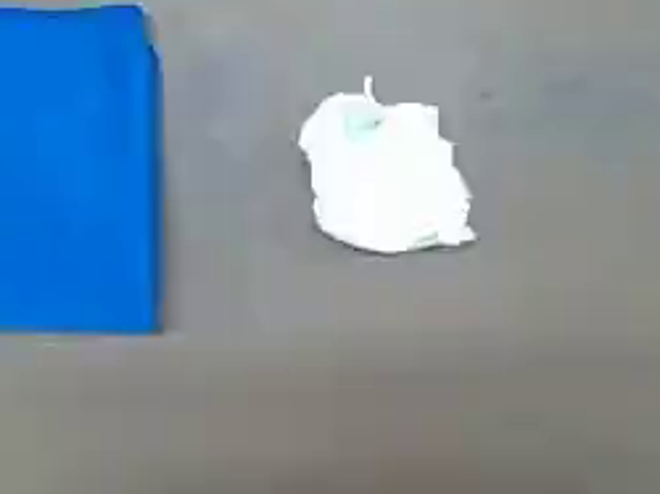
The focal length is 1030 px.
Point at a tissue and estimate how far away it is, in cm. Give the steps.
Position in the image: (386, 173)
Edge pixels: (366, 77), (401, 251)
Apparent span = √((401 - 366)² + (251 - 77)²) = 177 px
Actual span ≈ 10.1 cm
Distance from the camera = focal length × actual span / apparent span = 1030 × 10.1 / 177 = 58.8 cm
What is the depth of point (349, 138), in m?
0.581
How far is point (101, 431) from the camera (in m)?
0.602
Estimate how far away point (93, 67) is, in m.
0.564
